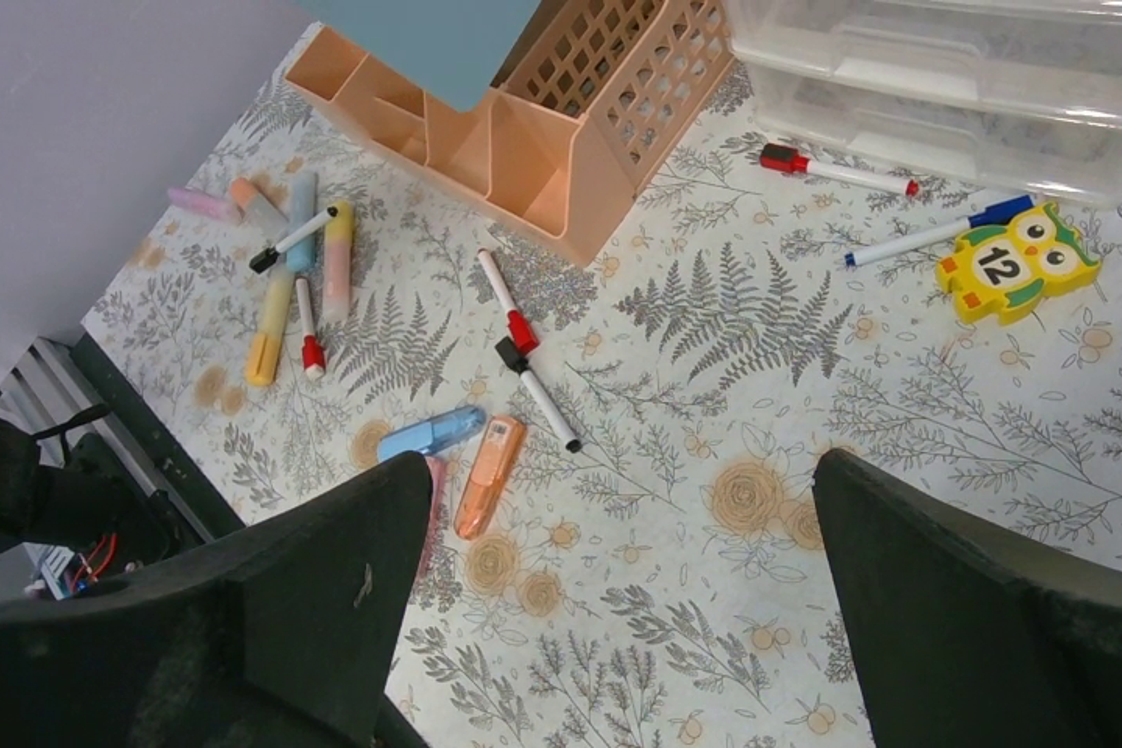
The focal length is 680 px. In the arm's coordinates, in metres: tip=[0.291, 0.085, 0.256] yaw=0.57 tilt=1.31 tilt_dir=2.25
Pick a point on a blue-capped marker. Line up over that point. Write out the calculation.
Blue-capped marker: at (1001, 211)
Going straight down, the gripper lands at: (801, 587)
Gap right in the picture ≈ 0.137 m
Gap up in the picture ≈ 0.197 m
Picture right, in the arm's axes = (cos(yaw), sin(yaw)) = (cos(0.57), sin(0.57)) = (0.842, 0.540)
Picture up, in the arm's axes = (-sin(yaw), cos(yaw)) = (-0.540, 0.842)
Move = gap right × picture right + gap up × picture up = 0.137 × (0.842, 0.540) + 0.197 × (-0.540, 0.842) = (0.009, 0.240) m
Goal = tip + move = (0.291, 0.085) + (0.009, 0.240) = (0.300, 0.325) m
Distance to move = √(0.009² + 0.240²) = 0.240 m
Lined up already (within 0.02 m)? 0.240 ≥ 0.02, so no
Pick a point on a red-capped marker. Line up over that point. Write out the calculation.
Red-capped marker: at (781, 156)
Going straight down, the gripper lands at: (801, 587)
Gap right in the picture ≈ 0.019 m, after correcting for the viewing angle (in raw pixels, the point is left of the landing spot)
Gap up in the picture ≈ 0.275 m
Picture right, in the arm's axes = (cos(yaw), sin(yaw)) = (cos(0.57), sin(0.57)) = (0.842, 0.540)
Picture up, in the arm's axes = (-sin(yaw), cos(yaw)) = (-0.540, 0.842)
Move = gap right × picture right + gap up × picture up = 0.019 × (0.842, 0.540) + 0.275 × (-0.540, 0.842) = (-0.133, 0.242) m
Goal = tip + move = (0.291, 0.085) + (-0.133, 0.242) = (0.158, 0.327) m
Distance to move = √((-0.133)² + 0.242²) = 0.276 m
Lined up already (within 0.02 m)? 0.276 ≥ 0.02, so no
